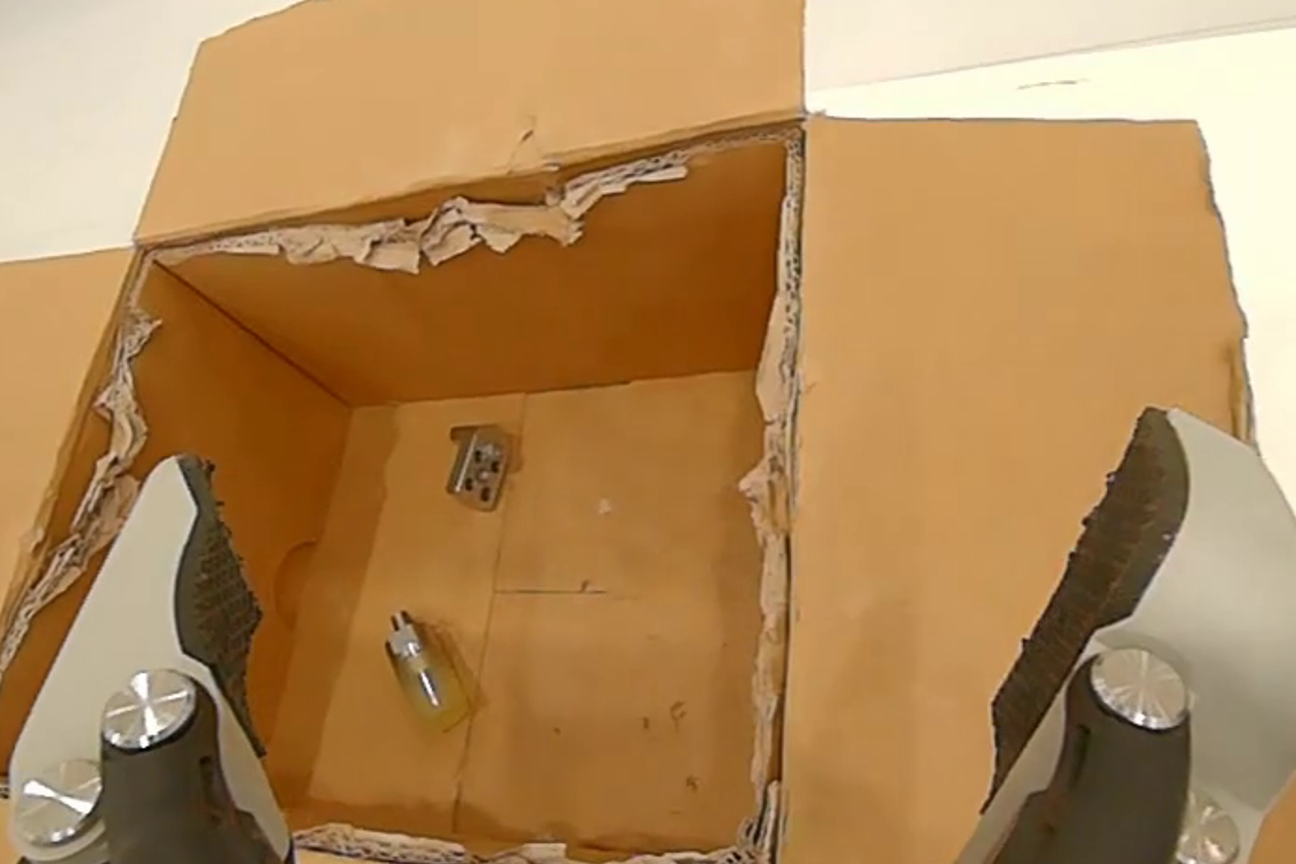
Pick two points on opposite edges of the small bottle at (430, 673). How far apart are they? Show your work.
Real span: about 5.9 cm
Opposite edges: (400, 612), (457, 726)
Span in pixels = sqrt((457 - 400)^2 + (726 - 612)^2) = 127 px
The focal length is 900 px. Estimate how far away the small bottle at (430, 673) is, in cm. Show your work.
Depth = focal length * real span / span in pixels = 900 * 5.9 / 127 = 41.8 cm
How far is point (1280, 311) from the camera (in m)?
0.366
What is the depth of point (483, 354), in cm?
44.4
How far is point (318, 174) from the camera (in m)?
0.367
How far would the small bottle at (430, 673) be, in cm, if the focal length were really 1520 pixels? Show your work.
Depth = focal length * real span / span in pixels = 1520 * 5.9 / 127 = 70.6 cm
